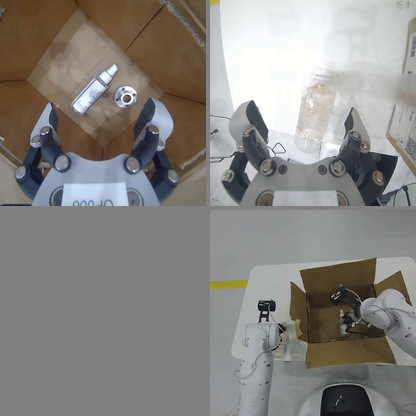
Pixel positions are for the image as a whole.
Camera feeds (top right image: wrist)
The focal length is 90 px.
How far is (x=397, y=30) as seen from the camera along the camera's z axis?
0.535 feet

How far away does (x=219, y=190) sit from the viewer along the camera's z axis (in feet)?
6.14

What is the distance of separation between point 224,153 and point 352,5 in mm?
2278

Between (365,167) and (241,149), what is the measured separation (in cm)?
10.5

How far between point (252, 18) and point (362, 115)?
0.34 metres

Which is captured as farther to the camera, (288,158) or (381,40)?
(288,158)

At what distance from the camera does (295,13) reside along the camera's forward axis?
177 millimetres

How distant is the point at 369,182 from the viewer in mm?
64

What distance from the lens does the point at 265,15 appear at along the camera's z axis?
18.4cm

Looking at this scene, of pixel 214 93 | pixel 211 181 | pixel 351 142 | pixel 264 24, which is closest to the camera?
pixel 351 142

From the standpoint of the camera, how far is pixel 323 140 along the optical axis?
0.27 m

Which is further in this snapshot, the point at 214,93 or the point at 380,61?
the point at 214,93

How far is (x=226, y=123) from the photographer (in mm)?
1160

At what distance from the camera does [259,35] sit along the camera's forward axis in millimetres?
200

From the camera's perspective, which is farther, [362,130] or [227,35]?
[227,35]

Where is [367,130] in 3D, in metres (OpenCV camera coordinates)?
(0.131, 0.066, 0.234)

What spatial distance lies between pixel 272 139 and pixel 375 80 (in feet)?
3.90

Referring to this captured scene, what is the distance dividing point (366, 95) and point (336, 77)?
74 mm

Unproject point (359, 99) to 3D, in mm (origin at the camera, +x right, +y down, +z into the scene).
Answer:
(101, -9, 213)

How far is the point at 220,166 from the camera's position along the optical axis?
1539mm

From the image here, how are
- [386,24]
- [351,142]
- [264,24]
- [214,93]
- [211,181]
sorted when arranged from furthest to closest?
[211,181] > [214,93] > [264,24] > [386,24] > [351,142]

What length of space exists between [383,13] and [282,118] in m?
0.31

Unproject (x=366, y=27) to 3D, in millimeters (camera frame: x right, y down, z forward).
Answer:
(97, -138, 170)
